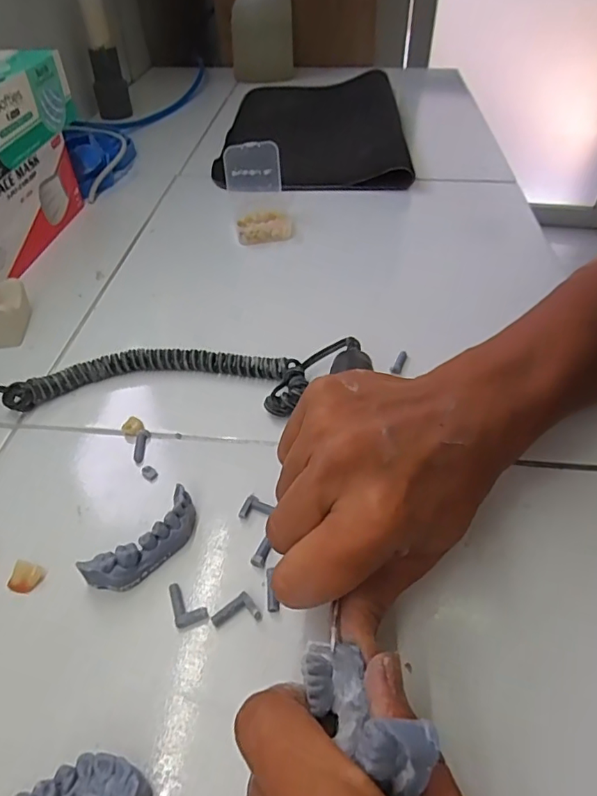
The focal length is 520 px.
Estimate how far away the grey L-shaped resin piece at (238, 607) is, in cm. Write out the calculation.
Edges: (216, 628), (253, 599)
Physical size: about 2.2 cm
Size in pixels = sqrt((253 - 216)^2 + (628 - 599)^2) = 47 px
Depth = focal length * physical size / size in pixels = 520 * 2.2 / 47 = 24.3 cm
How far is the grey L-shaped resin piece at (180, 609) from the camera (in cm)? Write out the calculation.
Edges: (175, 583), (183, 630)
Physical size: about 2.3 cm
Size in pixels = sqrt((183 - 175)^2 + (630 - 583)^2) = 48 px
Depth = focal length * physical size / size in pixels = 520 * 2.3 / 48 = 24.9 cm
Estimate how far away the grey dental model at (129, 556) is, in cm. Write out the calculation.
Edges: (89, 585), (193, 503)
Physical size: about 6.9 cm
Size in pixels = sqrt((193 - 89)^2 + (585 - 503)^2) = 132 px
Depth = focal length * physical size / size in pixels = 520 * 6.9 / 132 = 27.2 cm
